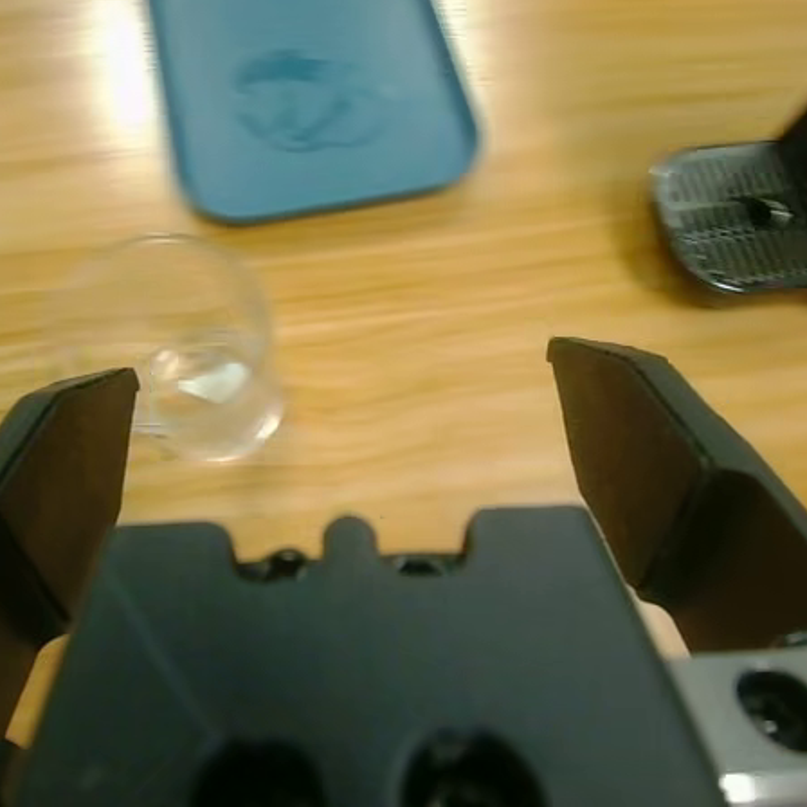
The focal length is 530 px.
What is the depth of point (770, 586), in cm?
6.6
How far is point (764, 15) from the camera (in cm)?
33.9
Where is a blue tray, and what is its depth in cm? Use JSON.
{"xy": [312, 85], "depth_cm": 31.0}
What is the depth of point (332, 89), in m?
0.31
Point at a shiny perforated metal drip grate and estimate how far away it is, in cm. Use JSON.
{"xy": [737, 229], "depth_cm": 26.4}
